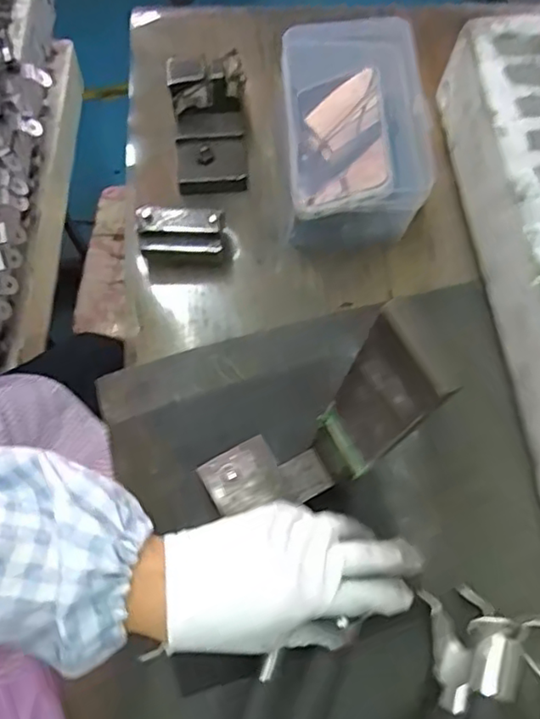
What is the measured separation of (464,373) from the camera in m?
0.517

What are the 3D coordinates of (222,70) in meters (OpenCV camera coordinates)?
(-0.042, -0.251, 0.546)

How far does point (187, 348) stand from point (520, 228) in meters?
0.278

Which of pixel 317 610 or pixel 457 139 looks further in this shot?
pixel 457 139

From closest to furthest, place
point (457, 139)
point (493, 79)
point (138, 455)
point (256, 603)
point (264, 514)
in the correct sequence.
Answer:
1. point (256, 603)
2. point (264, 514)
3. point (138, 455)
4. point (493, 79)
5. point (457, 139)

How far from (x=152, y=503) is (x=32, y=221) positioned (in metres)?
0.533

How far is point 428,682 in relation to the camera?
1.400 feet

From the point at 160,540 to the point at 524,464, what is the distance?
29.0 centimetres

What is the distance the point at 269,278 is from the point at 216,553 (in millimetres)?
265

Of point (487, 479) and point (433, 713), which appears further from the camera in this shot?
point (487, 479)

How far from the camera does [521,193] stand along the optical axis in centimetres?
48.6

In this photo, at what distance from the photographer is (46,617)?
0.336 metres

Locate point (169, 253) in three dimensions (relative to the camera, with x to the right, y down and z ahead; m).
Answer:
(-0.085, -0.089, 0.526)

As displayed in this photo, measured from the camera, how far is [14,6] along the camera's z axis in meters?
0.770

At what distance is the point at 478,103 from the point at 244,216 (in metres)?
0.223

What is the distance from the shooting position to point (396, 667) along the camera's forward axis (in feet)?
1.425

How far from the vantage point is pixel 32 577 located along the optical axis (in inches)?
12.96

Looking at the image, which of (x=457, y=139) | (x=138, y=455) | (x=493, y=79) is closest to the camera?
(x=138, y=455)

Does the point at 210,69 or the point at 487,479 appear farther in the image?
the point at 210,69

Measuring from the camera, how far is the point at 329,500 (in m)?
0.425

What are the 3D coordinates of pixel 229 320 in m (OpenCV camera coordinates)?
(-0.035, -0.033, 0.532)

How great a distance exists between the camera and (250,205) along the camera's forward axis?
0.575 metres

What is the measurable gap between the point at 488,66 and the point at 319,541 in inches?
16.62
